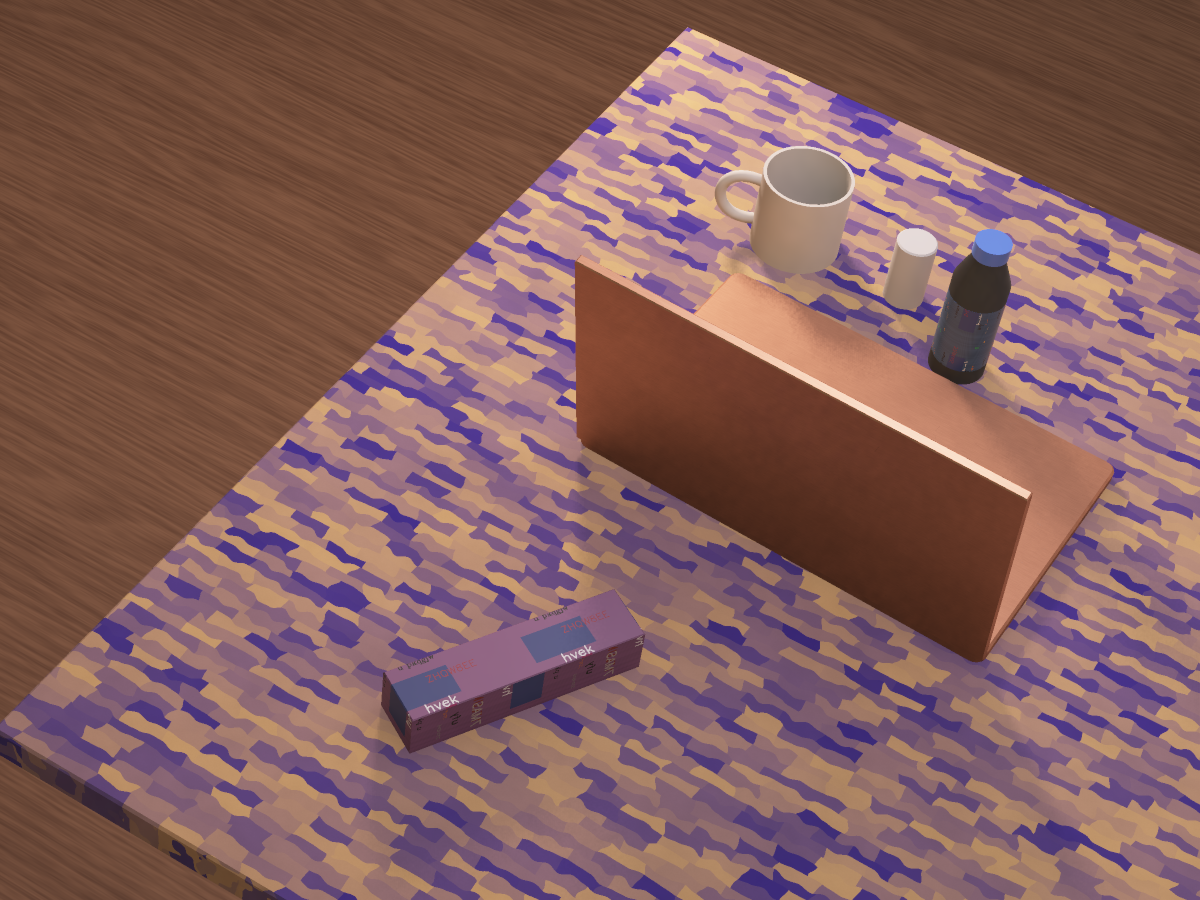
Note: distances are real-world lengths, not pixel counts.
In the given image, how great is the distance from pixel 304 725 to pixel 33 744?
18.4 cm

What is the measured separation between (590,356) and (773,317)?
0.865 ft

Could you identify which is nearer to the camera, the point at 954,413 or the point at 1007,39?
the point at 954,413

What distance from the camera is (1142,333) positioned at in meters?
2.016

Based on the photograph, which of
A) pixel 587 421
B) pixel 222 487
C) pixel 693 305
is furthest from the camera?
pixel 222 487

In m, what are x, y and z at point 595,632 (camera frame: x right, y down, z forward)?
(-0.003, 0.129, 1.682)

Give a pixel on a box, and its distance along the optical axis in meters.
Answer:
[511, 670], 1.651 meters

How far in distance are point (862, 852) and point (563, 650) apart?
9.83 inches

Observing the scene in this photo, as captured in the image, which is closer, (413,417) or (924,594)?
(924,594)

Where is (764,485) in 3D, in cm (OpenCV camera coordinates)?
(12.1, 2.6, 173.9)

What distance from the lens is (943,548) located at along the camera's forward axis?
5.445 ft

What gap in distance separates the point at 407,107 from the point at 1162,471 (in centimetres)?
174.5

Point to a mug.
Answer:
(795,208)

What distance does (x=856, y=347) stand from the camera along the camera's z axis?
194.9 cm

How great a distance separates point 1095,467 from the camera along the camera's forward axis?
1885mm

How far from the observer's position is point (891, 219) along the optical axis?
2.081 meters

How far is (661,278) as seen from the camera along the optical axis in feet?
6.553

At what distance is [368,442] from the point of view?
6.019 ft

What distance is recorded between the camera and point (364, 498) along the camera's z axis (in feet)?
5.891
